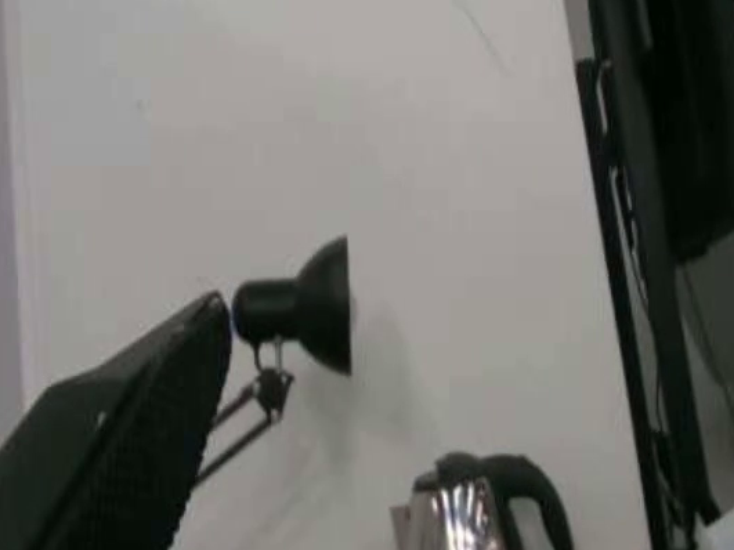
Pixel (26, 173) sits 1050 mm from the camera.
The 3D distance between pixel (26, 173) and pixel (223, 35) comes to 334 mm.
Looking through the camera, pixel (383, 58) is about 938 mm away.
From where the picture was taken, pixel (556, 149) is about 878 mm away.
